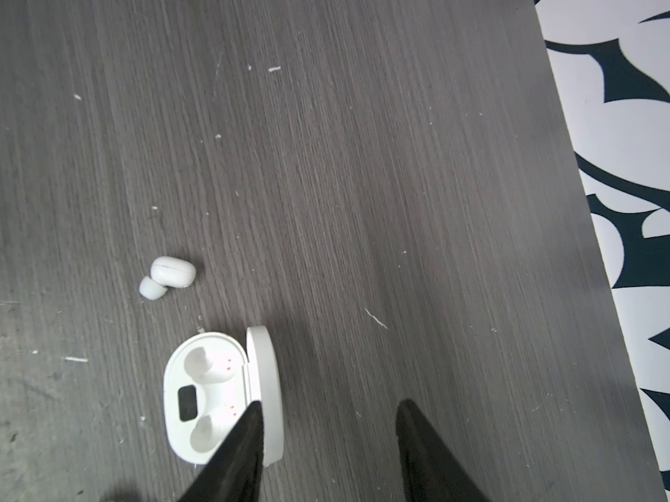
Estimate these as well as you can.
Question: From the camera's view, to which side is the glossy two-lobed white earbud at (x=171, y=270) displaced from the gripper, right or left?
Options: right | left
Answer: left

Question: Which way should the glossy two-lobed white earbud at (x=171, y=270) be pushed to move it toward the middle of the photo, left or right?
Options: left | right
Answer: right

